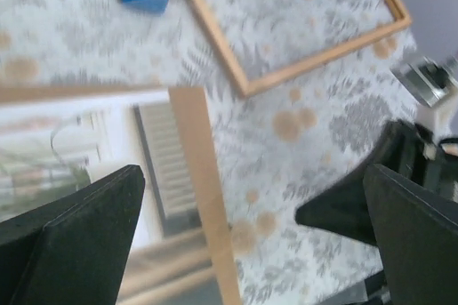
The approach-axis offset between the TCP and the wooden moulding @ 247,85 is 28.9 cm.
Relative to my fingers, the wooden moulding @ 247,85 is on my left.
